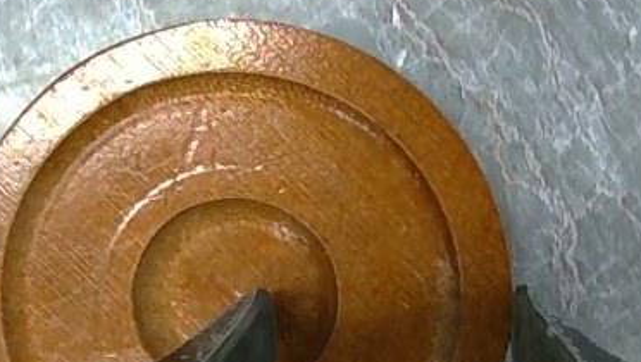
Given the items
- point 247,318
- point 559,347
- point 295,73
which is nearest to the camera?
point 559,347

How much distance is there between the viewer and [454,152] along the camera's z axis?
14.9 cm

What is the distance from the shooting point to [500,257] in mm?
150

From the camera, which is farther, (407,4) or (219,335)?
(407,4)

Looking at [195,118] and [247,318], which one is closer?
[247,318]

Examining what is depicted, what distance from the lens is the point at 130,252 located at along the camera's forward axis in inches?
6.04

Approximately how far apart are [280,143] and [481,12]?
1.99 inches

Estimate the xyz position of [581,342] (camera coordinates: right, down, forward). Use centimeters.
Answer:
(4.0, 2.5, 10.9)

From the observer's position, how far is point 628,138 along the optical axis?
15.5 centimetres

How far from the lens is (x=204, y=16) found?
0.522 ft

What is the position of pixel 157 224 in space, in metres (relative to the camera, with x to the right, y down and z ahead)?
(-0.032, 0.009, 0.153)

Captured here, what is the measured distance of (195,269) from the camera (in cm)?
15.6

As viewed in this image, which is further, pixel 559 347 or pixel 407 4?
pixel 407 4

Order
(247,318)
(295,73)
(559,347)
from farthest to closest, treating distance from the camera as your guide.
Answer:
(295,73) > (247,318) > (559,347)

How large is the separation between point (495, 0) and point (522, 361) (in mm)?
76

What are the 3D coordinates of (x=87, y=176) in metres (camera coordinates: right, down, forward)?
(-0.046, -0.001, 0.153)

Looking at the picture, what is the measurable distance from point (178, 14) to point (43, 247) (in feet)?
0.18

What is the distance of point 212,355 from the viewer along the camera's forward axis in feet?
0.35

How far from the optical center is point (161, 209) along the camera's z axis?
0.501 feet

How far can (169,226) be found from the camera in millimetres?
154

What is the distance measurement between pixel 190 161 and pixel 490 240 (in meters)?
0.06
